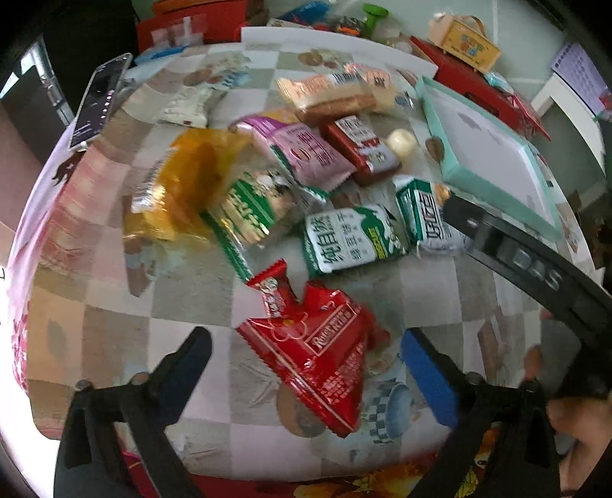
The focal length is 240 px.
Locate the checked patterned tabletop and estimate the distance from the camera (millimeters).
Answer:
(191, 283), 149 millimeters

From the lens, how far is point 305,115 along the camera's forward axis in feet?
0.621

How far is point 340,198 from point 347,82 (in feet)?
0.403

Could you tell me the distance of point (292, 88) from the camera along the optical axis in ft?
0.587

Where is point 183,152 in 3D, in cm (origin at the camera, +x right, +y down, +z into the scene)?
(-8.1, -7.5, 13.0)

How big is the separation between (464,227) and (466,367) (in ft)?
0.425

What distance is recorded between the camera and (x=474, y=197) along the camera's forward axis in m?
0.217

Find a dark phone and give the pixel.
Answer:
(100, 102)

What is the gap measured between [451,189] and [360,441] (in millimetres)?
255

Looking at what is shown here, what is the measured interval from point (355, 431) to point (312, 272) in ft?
0.383

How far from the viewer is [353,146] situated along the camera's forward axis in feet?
0.583

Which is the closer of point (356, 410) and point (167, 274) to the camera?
point (356, 410)

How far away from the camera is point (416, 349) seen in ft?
0.304

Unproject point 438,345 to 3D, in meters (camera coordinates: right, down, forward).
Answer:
(0.105, 0.065, 0.156)

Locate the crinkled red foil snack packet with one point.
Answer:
(319,356)

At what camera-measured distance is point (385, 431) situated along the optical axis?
130 mm

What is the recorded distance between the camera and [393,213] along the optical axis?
0.193 metres

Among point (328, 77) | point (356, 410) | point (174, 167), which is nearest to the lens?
point (356, 410)

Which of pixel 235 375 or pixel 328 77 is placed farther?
pixel 328 77

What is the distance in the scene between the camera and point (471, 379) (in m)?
0.064

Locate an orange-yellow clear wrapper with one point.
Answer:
(183, 184)
